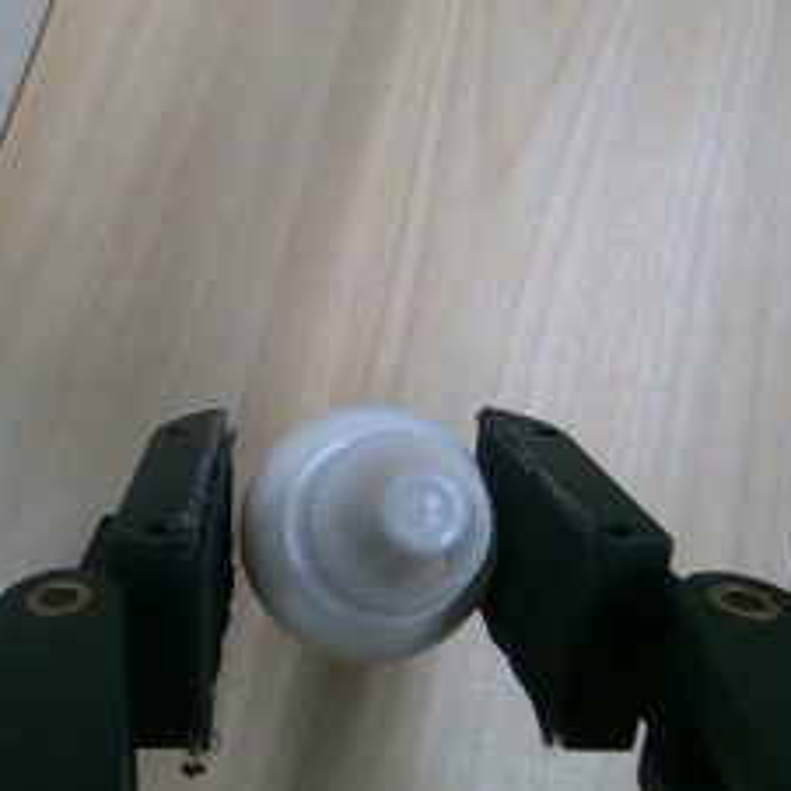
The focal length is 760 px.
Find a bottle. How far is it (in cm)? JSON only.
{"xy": [369, 558], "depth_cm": 8.2}
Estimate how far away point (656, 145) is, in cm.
15.4
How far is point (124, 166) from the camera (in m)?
0.151
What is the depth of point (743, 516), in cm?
14.2
